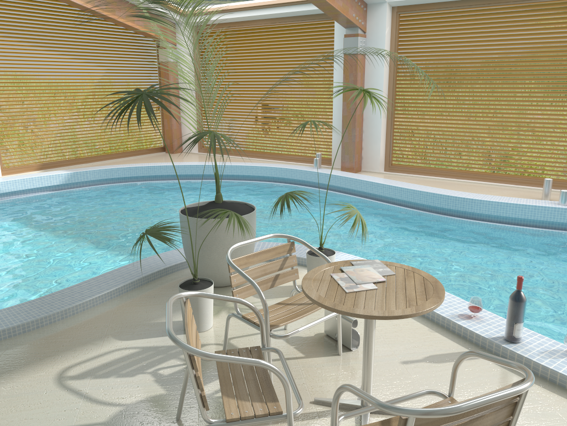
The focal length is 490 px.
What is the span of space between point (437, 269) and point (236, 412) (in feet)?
12.3

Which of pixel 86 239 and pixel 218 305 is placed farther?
pixel 86 239

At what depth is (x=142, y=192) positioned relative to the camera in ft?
30.0

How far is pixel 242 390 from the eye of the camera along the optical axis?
7.24 feet

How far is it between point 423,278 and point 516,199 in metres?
5.15

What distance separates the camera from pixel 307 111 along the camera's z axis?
10629mm

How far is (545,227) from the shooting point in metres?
6.75

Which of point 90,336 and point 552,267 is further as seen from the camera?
point 552,267

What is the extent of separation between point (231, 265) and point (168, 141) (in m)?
9.96

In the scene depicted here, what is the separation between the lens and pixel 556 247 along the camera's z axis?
597 cm

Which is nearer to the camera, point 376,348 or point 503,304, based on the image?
point 376,348

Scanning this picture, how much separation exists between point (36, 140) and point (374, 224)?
13.4m

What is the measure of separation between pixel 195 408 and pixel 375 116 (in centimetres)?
753

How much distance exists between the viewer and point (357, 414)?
207cm

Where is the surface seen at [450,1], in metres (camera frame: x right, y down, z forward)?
(2.83, -3.55, 8.28)

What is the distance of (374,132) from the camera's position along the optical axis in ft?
30.6

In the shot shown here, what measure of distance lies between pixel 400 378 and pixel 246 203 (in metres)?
2.14

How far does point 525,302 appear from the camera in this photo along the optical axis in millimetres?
3069

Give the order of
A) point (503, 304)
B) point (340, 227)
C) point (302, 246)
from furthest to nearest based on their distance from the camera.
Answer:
1. point (340, 227)
2. point (302, 246)
3. point (503, 304)

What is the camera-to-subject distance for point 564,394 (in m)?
2.75

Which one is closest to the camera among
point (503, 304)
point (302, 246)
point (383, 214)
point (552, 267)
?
point (503, 304)

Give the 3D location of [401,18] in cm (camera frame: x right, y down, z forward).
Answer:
(218, -360, 910)

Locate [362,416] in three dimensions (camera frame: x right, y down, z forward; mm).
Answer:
(407, 1047, 2533)
